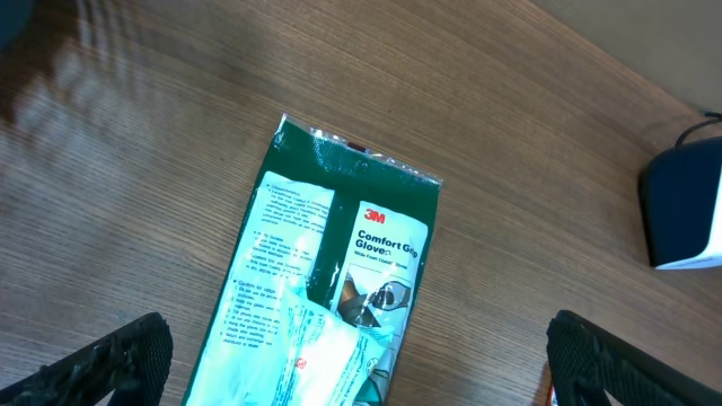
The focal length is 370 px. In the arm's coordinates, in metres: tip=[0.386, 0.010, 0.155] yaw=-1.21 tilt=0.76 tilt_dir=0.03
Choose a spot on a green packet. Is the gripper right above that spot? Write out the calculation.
Green packet: pixel (314, 306)
Where the gripper would land: (293, 311)
Gap right in the image ≈ 0.013 m
Gap up in the image ≈ 0.004 m
Image right, in the arm's axes = (cos(yaw), sin(yaw)) = (cos(-1.21), sin(-1.21)) = (0.353, -0.936)
Image up, in the arm's axes = (-sin(yaw), cos(yaw)) = (0.936, 0.353)
Move = gap right × image right + gap up × image up = 0.013 × (0.353, -0.936) + 0.004 × (0.936, 0.353) = (0.008, -0.011) m
Goal = tip + move = (0.386, 0.010) + (0.008, -0.011) = (0.394, -0.001) m
Distance to move = √(0.008² + (-0.011)²) = 0.014 m
Lined up (within 0.02 m)? 0.014 < 0.02, so yes
